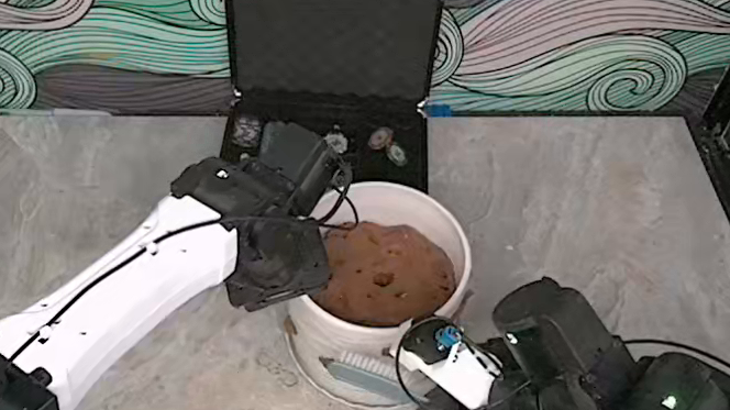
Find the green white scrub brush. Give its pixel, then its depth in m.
(365, 366), 0.750 m
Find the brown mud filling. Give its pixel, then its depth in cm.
(388, 275), 92.0 cm
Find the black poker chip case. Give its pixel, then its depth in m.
(354, 64), 1.152 m
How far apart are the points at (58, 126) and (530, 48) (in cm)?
72.7
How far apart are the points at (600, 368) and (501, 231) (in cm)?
54.0
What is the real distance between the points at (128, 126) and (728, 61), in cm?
92.1
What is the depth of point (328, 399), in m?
0.92
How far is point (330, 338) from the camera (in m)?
0.83
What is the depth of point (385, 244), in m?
0.94
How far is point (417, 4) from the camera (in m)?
1.08
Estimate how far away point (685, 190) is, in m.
1.15
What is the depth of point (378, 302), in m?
0.88
